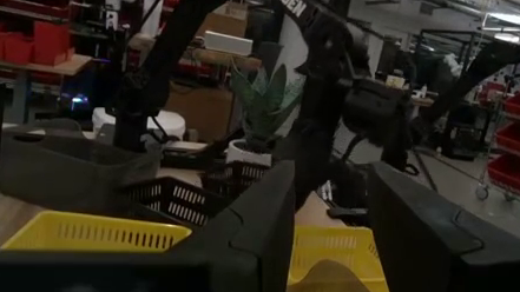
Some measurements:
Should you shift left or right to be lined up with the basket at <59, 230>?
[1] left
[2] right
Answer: 1
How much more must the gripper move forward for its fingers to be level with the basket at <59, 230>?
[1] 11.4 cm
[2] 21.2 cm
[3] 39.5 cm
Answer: 2
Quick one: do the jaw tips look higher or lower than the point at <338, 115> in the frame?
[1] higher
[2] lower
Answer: 2
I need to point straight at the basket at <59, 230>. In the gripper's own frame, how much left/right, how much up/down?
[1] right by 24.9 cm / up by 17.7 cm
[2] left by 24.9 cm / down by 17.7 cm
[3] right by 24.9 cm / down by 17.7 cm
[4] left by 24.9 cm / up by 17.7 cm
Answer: 2
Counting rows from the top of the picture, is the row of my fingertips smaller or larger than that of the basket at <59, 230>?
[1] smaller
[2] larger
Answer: 1
